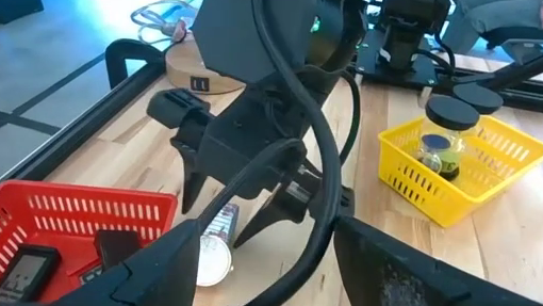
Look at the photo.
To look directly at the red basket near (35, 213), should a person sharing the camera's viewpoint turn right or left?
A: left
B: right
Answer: A
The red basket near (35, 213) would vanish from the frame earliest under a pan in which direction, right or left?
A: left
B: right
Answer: B
